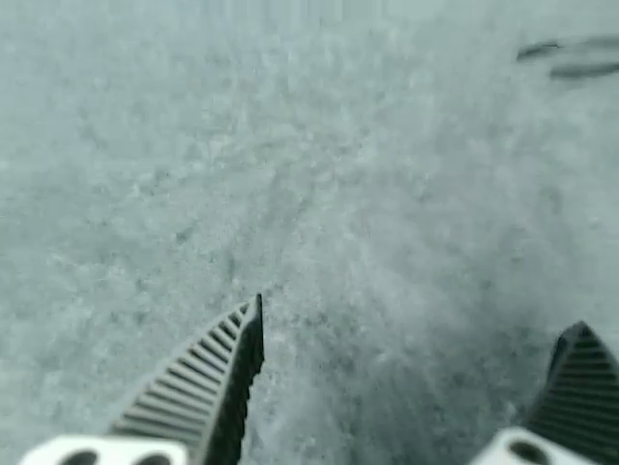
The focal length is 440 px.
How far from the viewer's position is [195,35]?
0.29 meters

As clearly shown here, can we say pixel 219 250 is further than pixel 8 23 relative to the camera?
No

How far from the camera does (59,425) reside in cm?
16.6

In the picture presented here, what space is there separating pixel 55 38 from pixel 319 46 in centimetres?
18.2

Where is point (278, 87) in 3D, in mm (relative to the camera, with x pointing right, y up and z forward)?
(-18, 87, 261)

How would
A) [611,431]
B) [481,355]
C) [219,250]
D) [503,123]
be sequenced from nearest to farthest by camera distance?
[611,431] < [481,355] < [219,250] < [503,123]

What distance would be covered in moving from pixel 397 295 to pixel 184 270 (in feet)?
0.32

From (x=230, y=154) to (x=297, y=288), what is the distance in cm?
8.8

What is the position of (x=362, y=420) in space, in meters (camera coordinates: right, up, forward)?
(0.020, -0.069, 0.162)

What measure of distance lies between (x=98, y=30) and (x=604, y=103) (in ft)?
1.06

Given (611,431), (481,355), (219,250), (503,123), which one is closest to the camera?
(611,431)

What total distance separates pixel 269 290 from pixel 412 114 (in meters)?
0.13

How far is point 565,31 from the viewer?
28.0 centimetres

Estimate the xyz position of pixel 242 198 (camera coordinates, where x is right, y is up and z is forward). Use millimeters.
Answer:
(-33, 18, 219)

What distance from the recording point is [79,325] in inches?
7.36

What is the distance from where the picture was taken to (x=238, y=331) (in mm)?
108

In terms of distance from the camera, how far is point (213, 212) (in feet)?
0.70

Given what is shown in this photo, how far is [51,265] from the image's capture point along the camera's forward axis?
0.20 meters

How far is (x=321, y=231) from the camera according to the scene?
20.7 centimetres

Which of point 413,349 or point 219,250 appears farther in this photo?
point 219,250

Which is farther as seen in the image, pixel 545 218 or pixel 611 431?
pixel 545 218

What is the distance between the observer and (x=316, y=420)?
0.16m

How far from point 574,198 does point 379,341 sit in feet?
0.40
